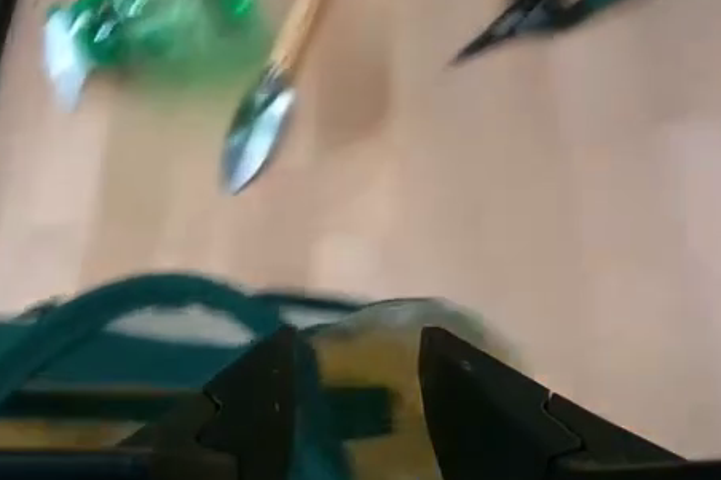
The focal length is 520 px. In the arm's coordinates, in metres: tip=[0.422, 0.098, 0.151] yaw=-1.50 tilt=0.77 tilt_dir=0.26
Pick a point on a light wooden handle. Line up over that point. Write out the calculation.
Light wooden handle: at (299, 23)
Going straight down, the gripper lands at: (392, 422)
Offset right in the image ≈ -0.043 m
Offset up in the image ≈ 0.254 m
Image right, in the arm's axes = (cos(yaw), sin(yaw)) = (cos(-1.50), sin(-1.50)) = (0.071, -0.997)
Image up, in the arm's axes = (-sin(yaw), cos(yaw)) = (0.997, 0.071)
Move = offset right × image right + offset up × image up = -0.043 × (0.071, -0.997) + 0.254 × (0.997, 0.071) = (0.250, 0.061) m
Goal = tip + move = (0.422, 0.098) + (0.250, 0.061) = (0.672, 0.159) m
Length of the move = √(0.250² + 0.061²) = 0.257 m
Lined up before the move (within 0.02 m)? 0.257 ≥ 0.02, so no
